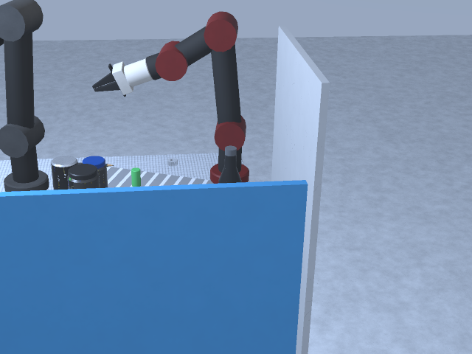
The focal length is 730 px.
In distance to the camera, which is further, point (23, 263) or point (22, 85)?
point (22, 85)

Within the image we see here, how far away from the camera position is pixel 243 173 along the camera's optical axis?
2.193 metres

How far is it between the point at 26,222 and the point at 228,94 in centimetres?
81.2

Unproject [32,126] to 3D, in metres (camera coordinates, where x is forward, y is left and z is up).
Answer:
(2.058, 0.573, 0.142)

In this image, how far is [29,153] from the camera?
6.805ft

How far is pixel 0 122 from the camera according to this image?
4.569 meters

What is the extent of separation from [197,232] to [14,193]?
0.372 m

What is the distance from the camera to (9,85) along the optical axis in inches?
77.92

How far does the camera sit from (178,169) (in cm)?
229.0

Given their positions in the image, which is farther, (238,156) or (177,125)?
(177,125)

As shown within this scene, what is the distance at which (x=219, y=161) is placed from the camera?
2192mm

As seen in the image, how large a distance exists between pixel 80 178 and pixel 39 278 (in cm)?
43.4

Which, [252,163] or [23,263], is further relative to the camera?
[252,163]

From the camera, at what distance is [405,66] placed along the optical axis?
19.181ft

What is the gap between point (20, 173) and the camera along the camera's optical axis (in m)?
2.092

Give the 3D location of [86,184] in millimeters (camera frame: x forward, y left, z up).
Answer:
(1896, 388, -18)

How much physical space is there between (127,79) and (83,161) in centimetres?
26.4
